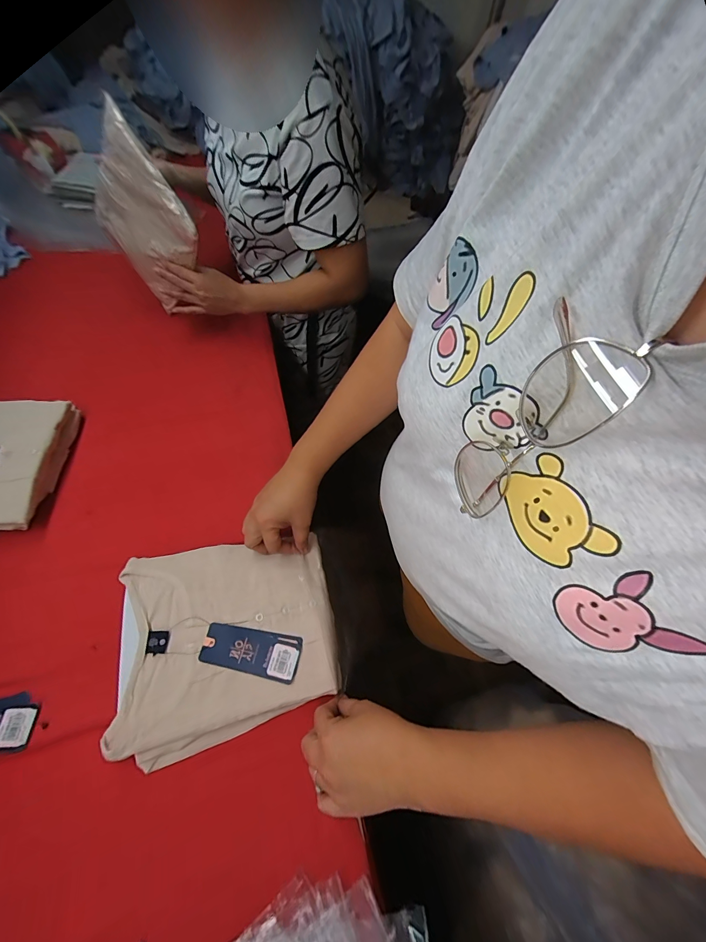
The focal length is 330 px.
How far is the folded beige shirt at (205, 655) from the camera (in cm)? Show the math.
Edges: (118, 671), (341, 672)
Real size ≈ 29.3 cm
Size in pixels = √((341 − 118)² + (672 − 671)²) = 223 px
Depth = focal length × real size / size in pixels = 330 × 29.3 / 223 = 43.4 cm
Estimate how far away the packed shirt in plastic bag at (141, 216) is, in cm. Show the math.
Edges: (104, 93), (169, 312)
Real size ≈ 39.0 cm
Size in pixels = √((169 − 104)² + (312 − 93)²) = 228 px
Depth = focal length × real size / size in pixels = 330 × 39.0 / 228 = 56.4 cm
